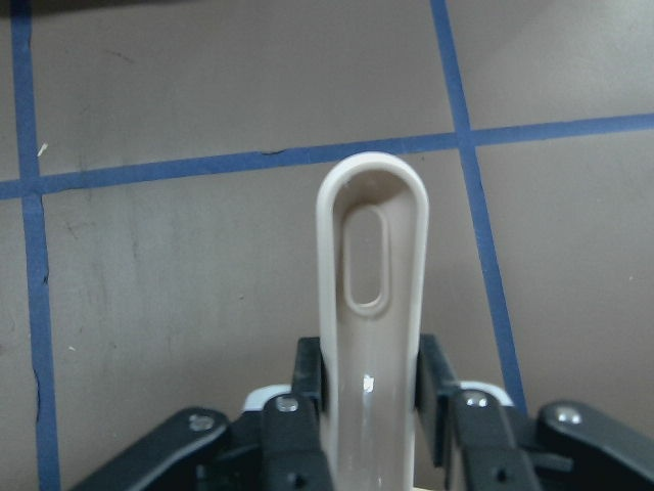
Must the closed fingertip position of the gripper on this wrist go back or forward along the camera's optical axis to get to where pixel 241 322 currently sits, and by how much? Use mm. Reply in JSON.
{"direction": "forward", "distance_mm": 90}

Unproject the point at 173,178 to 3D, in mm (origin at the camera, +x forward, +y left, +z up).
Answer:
(258, 87, 36)

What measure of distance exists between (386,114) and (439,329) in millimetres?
125

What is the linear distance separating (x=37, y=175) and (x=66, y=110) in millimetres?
39

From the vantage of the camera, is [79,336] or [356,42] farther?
[356,42]

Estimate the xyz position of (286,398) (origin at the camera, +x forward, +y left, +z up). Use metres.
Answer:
(0.111, 0.011, -0.036)

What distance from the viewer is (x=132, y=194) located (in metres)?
0.255

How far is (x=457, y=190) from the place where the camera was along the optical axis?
0.271m

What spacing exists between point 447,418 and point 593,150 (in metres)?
0.231

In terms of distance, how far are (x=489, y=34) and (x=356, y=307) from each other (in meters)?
0.217

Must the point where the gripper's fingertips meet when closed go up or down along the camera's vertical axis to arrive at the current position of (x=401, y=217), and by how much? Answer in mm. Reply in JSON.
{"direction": "up", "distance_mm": 47}

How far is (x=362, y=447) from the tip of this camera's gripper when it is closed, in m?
0.032

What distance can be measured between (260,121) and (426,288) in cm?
13.1

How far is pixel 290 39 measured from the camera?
278 millimetres

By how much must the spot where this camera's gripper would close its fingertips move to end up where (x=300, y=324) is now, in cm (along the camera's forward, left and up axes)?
(9.2, 2.9, -0.4)

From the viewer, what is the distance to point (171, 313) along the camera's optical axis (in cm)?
24.6

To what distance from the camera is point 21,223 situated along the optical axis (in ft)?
0.811

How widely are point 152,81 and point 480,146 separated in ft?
0.621

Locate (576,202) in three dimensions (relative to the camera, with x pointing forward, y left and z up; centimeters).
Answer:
(27.6, -14.0, 2.4)

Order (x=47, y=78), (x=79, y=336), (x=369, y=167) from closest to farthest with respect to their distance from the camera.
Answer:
1. (x=369, y=167)
2. (x=79, y=336)
3. (x=47, y=78)

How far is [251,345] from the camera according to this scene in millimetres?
247

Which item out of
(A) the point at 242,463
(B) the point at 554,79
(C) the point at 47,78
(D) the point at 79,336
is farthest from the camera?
(B) the point at 554,79

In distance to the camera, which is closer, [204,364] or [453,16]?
[204,364]

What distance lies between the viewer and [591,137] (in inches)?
11.18

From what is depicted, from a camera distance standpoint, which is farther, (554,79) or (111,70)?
(554,79)

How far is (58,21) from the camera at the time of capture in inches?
10.50

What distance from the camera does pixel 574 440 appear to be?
97 millimetres
